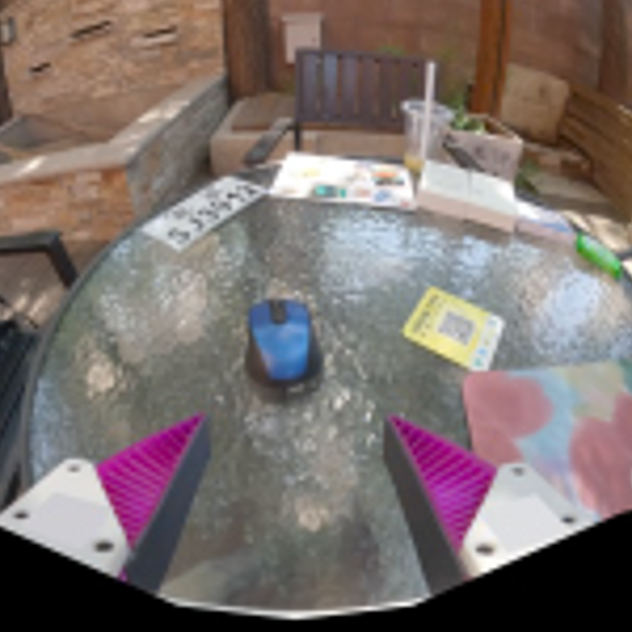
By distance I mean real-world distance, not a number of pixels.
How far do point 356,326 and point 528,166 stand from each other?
9.984 ft

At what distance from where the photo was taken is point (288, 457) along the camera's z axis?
255mm

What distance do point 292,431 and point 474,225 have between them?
1.222 ft

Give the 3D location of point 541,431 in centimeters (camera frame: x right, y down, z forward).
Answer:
(19.3, 10.3, 26.0)

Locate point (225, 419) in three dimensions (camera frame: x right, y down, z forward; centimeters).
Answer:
(-6.9, 8.1, 27.3)

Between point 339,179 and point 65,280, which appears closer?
point 339,179

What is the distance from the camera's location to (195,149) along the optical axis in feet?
6.998

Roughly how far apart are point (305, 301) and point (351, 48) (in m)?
3.193

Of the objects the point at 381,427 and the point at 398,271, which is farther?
the point at 398,271

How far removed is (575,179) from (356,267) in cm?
328.4

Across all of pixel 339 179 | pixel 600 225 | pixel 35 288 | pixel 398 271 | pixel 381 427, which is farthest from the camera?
pixel 600 225

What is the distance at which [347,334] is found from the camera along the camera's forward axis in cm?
33.5

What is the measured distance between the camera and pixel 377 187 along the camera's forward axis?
0.519 m

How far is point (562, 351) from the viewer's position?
1.047 ft

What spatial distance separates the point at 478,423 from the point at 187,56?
10.991ft

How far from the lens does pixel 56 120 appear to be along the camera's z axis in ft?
8.813

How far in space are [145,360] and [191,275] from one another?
0.381 ft

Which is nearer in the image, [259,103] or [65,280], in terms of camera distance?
[65,280]

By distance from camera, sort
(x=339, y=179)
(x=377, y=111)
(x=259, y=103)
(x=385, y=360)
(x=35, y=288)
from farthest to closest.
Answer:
(x=259, y=103) → (x=35, y=288) → (x=377, y=111) → (x=339, y=179) → (x=385, y=360)

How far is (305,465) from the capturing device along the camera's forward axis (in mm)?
250

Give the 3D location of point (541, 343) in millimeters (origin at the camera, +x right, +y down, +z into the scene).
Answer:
(232, 33, 328)

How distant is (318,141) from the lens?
6.488 ft

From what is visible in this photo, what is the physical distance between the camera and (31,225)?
1.550 meters
